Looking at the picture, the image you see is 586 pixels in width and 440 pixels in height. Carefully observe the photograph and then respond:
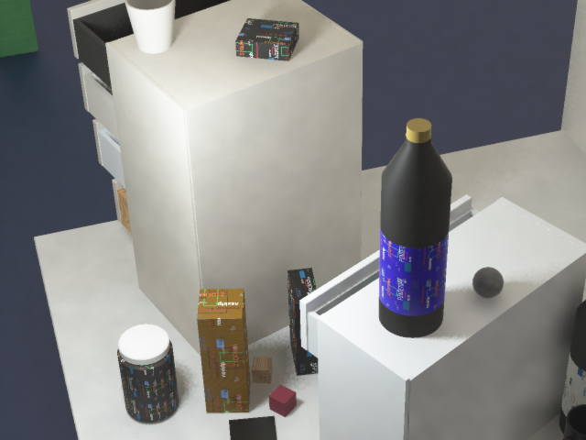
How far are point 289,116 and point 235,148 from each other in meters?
0.10

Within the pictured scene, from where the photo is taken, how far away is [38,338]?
3.19 m

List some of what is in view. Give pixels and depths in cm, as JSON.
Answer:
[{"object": "box", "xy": [223, 350], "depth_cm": 192.2}, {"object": "bottle", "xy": [414, 236], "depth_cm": 155.1}]

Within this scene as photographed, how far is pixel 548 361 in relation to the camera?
1.87 metres

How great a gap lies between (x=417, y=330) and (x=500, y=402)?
248 millimetres

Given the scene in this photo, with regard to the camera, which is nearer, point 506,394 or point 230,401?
point 506,394

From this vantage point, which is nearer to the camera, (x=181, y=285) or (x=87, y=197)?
(x=181, y=285)

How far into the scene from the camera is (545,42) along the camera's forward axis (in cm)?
428.5

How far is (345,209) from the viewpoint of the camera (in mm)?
2097

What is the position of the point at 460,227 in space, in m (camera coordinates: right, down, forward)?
(0.247, 0.012, 1.840)

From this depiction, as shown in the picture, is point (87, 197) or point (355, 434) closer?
point (355, 434)

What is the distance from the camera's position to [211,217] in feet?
6.31

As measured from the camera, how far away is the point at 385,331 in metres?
1.67

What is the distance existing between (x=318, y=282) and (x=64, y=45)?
97.13 inches

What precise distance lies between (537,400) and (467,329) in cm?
30.5

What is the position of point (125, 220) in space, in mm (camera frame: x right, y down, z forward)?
(-296, 1, 2207)

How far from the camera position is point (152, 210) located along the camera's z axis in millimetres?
2044

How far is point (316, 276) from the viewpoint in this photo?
2142mm
